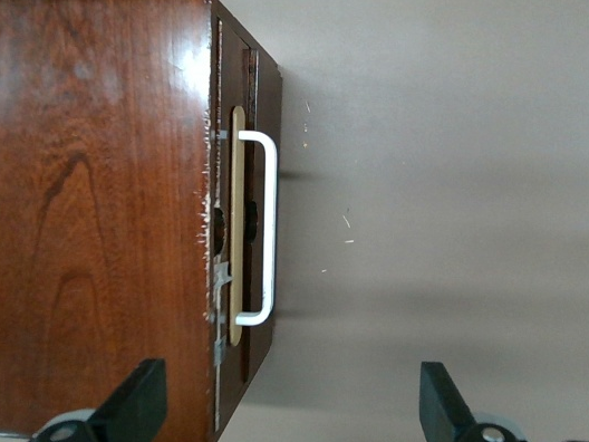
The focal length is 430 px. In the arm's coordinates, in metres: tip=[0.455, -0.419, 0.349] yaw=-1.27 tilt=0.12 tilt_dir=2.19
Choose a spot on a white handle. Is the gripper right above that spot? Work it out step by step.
White handle: pixel (247, 317)
Going straight down, the gripper lands at: (346, 222)
Error right in the picture: about -0.076 m
Error up in the picture: about -0.055 m
Picture right, in the arm's axes = (cos(yaw), sin(yaw)) = (cos(-1.27), sin(-1.27)) = (0.296, -0.955)
Picture up, in the arm's axes = (-sin(yaw), cos(yaw)) = (0.955, 0.296)
Move = error right * picture right + error up * picture up = -0.076 * (0.296, -0.955) + (-0.055) * (0.955, 0.296) = (-0.075, 0.056) m
Goal = tip + move = (0.455, -0.419) + (-0.075, 0.056) = (0.380, -0.363) m
Distance to move = sqrt((-0.075)^2 + 0.056^2) = 0.094 m
Lined up (within 0.02 m)? 0.094 >= 0.02, so no
